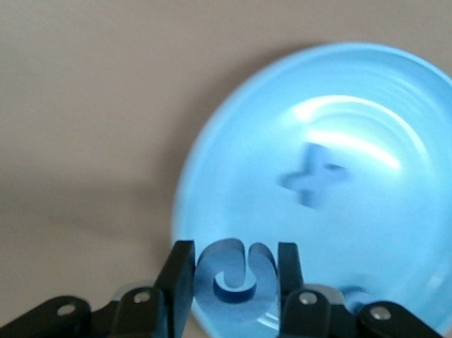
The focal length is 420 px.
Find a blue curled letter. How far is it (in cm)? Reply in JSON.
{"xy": [232, 293], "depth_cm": 14.7}
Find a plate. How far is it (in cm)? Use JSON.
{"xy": [349, 153], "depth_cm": 24.9}
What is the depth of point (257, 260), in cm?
14.6
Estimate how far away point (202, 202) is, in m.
0.220
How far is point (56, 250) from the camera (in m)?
0.219
